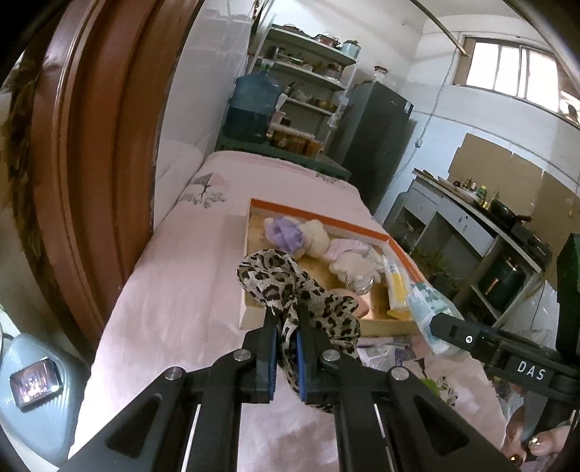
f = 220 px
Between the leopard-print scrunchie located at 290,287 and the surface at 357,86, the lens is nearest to the leopard-print scrunchie located at 290,287.
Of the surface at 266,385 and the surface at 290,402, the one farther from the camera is the surface at 290,402.
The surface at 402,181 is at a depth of 219.3 cm.
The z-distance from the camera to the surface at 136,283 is 18.8 cm.
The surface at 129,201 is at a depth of 17.3 cm.
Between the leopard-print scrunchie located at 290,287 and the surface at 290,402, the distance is 10.2 cm.
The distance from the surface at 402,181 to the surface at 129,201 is 261.3 cm.
